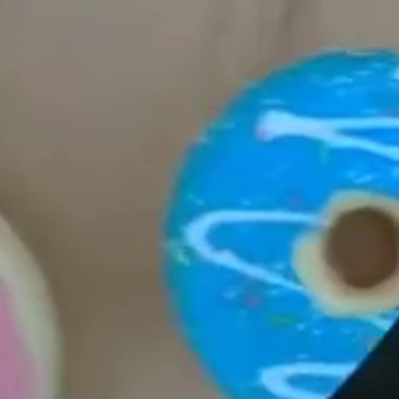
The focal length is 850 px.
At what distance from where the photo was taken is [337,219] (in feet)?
0.562

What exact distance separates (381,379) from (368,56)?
102mm

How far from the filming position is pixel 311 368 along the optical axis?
6.56 inches

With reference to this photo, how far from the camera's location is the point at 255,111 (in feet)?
0.546

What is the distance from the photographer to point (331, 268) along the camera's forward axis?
171 millimetres

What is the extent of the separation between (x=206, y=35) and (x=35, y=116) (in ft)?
0.136

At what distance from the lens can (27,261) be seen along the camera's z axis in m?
0.183

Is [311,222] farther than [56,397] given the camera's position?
No

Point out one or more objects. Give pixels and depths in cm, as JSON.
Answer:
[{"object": "blue-iced donut", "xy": [366, 237], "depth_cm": 17.4}]

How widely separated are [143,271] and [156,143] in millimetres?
29

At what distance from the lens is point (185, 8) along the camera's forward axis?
7.65 inches

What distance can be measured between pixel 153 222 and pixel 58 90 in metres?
0.036

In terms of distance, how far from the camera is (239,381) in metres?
0.170

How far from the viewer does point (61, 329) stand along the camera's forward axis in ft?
0.658

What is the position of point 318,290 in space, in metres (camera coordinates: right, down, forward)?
(0.024, 0.018, 0.167)

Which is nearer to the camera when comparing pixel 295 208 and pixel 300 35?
pixel 295 208

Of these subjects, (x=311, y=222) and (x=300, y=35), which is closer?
(x=311, y=222)

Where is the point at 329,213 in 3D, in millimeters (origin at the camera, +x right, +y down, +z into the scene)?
(26, 3, 166)
